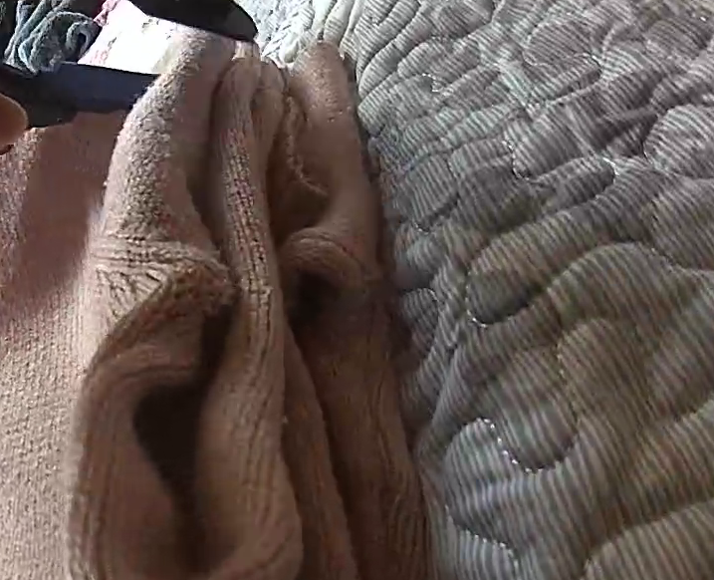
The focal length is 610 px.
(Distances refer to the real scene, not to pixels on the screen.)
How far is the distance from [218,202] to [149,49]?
0.597 metres

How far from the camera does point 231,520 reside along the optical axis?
8.4 cm

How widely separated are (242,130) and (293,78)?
0.100 m

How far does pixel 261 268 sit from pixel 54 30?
1044mm

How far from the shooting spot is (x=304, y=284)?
6.06 inches

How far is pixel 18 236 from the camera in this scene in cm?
20.7

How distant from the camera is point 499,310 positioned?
129mm

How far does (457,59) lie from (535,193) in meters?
0.078

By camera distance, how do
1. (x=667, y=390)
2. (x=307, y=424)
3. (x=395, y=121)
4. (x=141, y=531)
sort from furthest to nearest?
1. (x=395, y=121)
2. (x=307, y=424)
3. (x=667, y=390)
4. (x=141, y=531)

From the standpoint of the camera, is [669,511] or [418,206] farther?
[418,206]

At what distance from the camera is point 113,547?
0.072 metres

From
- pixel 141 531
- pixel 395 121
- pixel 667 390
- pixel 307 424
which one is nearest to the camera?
pixel 141 531

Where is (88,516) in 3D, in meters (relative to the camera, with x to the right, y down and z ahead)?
(-0.036, 0.031, 0.074)

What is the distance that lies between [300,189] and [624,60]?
103mm

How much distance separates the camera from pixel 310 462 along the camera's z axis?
0.385 feet

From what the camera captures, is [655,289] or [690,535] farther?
[655,289]

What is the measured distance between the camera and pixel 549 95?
6.19 inches

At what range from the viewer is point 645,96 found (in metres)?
0.135

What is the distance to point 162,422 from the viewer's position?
9.9cm

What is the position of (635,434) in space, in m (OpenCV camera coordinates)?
(0.050, 0.022, 0.098)

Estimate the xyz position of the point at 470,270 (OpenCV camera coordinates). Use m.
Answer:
(0.026, -0.005, 0.141)
